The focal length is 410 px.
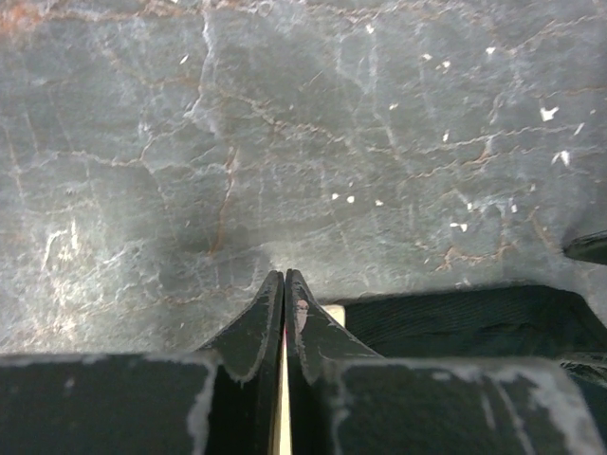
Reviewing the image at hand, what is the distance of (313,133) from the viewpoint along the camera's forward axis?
0.550 feet

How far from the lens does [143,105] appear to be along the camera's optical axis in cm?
14.5

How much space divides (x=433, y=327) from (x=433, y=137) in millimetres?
87

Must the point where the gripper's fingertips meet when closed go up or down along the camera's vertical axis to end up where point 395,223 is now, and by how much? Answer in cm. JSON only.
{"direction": "up", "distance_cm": 2.1}

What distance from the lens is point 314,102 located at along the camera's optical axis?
0.548 ft

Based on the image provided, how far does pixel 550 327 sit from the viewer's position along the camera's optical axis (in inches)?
8.33

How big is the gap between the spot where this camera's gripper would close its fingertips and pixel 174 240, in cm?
4.4

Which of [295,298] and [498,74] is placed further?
[498,74]

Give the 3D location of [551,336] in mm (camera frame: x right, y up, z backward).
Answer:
(126, -56, -212)

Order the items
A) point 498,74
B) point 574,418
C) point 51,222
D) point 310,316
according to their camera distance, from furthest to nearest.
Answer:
point 498,74, point 51,222, point 310,316, point 574,418

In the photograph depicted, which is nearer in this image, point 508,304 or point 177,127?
point 177,127

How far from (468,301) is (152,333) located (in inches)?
5.59

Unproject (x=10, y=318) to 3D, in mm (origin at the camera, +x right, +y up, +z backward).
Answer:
(-100, -31, -135)

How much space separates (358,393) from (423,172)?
0.167 meters

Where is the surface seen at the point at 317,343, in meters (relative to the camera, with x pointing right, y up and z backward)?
(0.003, -0.023, -0.082)

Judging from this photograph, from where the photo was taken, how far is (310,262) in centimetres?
17.1

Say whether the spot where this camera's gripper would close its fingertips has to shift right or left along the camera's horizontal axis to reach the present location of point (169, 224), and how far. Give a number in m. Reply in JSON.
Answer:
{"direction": "left", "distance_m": 0.043}

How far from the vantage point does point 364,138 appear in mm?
176

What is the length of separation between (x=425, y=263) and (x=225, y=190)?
97 mm

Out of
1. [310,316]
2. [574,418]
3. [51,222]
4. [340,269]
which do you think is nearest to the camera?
[574,418]

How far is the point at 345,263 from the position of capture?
0.176 m

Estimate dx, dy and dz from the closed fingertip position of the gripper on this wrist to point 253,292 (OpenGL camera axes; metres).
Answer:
(-0.013, -0.007, -0.014)

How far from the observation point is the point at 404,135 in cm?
18.2

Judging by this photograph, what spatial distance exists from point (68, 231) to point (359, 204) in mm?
113

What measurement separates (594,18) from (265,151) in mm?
191

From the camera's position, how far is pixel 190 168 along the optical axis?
152 mm
